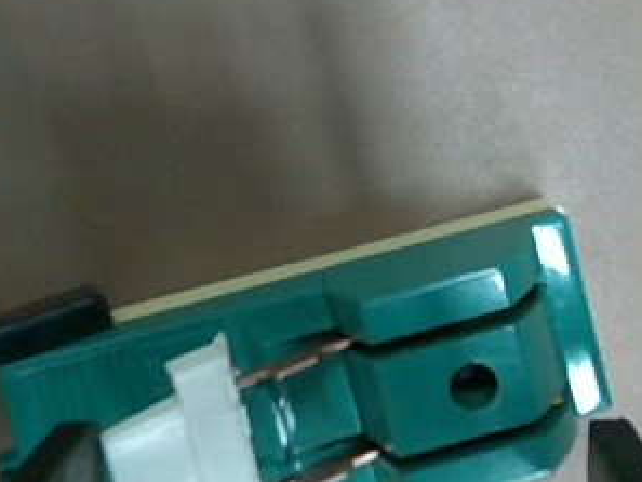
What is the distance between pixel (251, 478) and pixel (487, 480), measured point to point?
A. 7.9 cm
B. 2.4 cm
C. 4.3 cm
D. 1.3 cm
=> C
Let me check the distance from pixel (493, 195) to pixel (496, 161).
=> 0.8 cm
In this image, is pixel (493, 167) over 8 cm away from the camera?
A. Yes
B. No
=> A
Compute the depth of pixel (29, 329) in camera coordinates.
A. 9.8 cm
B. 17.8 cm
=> B
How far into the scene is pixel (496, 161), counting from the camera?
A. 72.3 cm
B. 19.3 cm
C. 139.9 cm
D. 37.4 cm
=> B
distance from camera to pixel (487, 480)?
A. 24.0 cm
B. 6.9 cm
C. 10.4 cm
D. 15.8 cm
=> D
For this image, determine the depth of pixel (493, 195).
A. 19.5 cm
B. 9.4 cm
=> A
